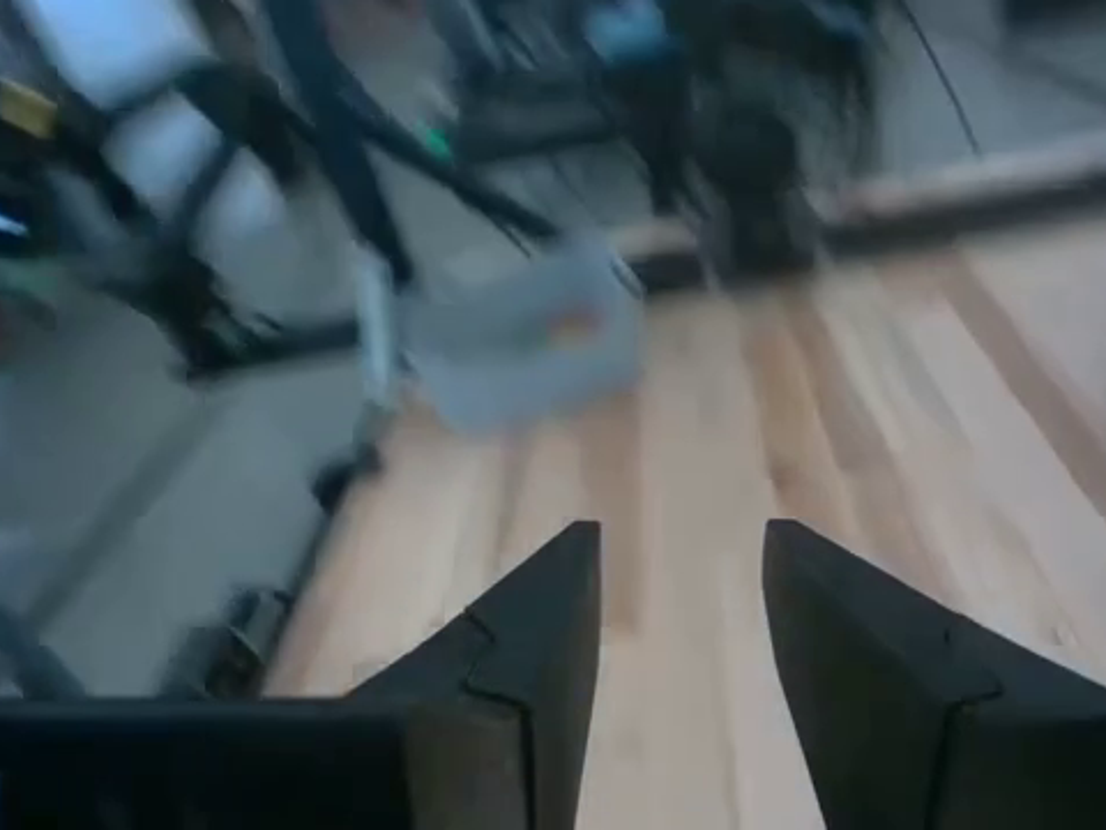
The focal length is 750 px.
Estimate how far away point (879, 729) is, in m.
0.07
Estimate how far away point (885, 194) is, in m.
0.78
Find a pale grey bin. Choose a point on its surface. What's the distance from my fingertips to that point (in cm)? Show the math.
Where the fingertips would meet: pixel (688, 548), depth ≈ 10.9 cm
Pale grey bin: pixel (501, 376), depth ≈ 59.4 cm
Forward = object depth − fingertip depth = 59.4 − 10.9 = 48.5 cm
Right of the fingertips ≈ -10.1 cm
Down from the fingertips ≈ -5.3 cm
Total distance = √(forward² + right² + down²) = √(48.5² + (-10.1)² + (-5.3)²) = 49.8 cm
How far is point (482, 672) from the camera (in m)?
0.06
